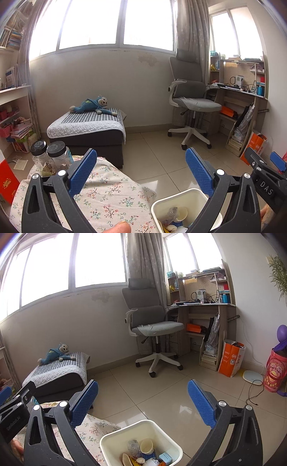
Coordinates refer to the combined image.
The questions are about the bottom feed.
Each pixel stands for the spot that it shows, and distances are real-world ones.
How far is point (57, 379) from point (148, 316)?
3.612ft

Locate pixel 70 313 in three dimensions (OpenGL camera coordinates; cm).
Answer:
(-82.9, 41.6, -100.2)

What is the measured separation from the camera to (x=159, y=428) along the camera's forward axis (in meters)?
0.314

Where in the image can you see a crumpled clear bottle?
(133, 448)

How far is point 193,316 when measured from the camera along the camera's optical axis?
1.374 metres

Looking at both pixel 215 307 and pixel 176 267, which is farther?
pixel 176 267

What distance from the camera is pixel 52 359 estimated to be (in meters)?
0.760

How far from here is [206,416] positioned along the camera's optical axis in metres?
0.067

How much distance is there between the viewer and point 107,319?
4.118 ft

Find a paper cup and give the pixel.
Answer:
(147, 446)

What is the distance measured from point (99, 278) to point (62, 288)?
483 mm

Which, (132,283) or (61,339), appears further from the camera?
(132,283)

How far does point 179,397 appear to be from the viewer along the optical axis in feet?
2.547

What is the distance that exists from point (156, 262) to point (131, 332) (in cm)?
106.3

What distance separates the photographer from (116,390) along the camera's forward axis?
0.965 meters

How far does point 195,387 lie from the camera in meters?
0.096

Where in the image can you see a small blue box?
(166, 458)

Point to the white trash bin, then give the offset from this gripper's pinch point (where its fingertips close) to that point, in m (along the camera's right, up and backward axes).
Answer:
(117, 435), offset (-0.099, -0.277, -0.179)

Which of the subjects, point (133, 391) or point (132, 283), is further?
point (132, 283)

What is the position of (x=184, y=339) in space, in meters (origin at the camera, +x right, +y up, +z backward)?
(0.575, 0.152, -1.479)

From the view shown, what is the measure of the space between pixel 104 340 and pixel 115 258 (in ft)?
3.864
